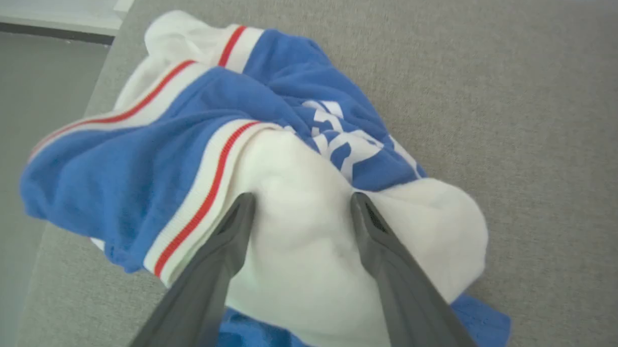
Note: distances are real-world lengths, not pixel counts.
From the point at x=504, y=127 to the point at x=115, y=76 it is 294 mm.
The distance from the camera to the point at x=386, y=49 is 189 mm.
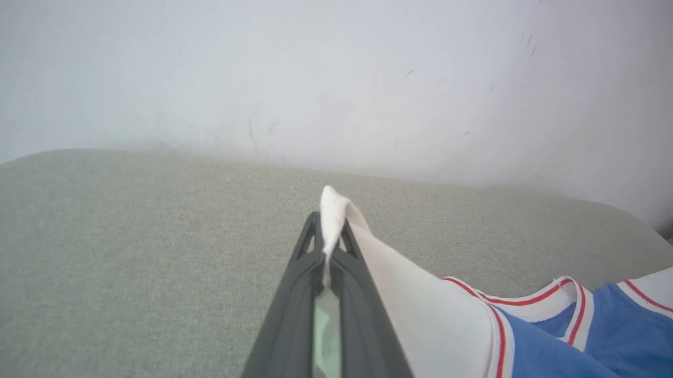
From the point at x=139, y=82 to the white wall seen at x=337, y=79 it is 296 mm.
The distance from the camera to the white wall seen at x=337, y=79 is 399 mm.
